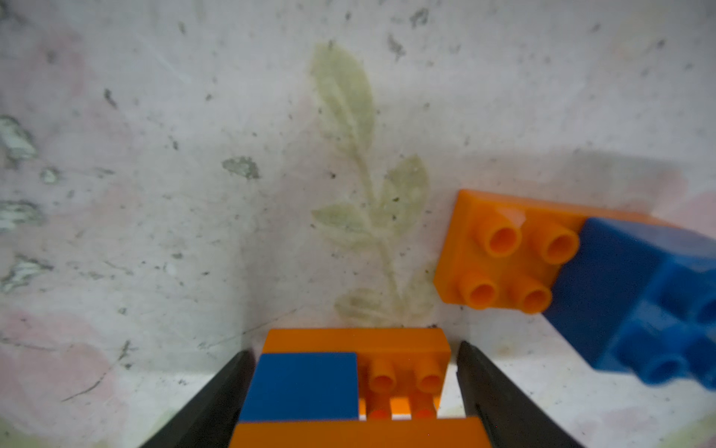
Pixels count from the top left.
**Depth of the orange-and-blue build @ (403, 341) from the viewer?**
0.087 metres.

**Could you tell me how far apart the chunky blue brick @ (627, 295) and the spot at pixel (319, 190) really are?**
0.077 metres.

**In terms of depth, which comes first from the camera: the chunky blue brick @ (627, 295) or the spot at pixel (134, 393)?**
The chunky blue brick @ (627, 295).

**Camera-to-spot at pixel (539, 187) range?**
0.074 metres.

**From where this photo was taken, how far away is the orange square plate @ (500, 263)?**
0.070 metres.

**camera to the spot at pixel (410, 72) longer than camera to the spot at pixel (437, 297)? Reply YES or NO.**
NO.

